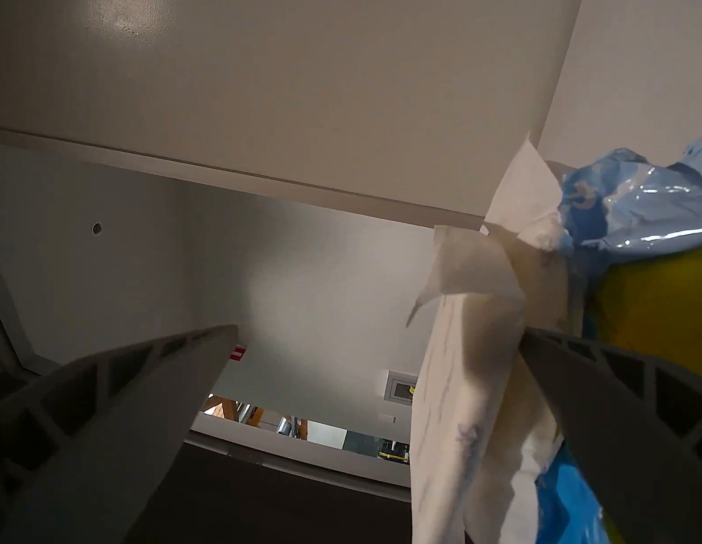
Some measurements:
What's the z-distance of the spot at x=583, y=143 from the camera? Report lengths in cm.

40.9 cm

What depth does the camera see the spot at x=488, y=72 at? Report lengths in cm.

54.0 cm

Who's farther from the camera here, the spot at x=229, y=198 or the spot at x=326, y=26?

the spot at x=229, y=198

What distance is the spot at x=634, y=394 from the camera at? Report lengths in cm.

7.4 cm

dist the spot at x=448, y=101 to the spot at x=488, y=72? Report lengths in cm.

6.5 cm

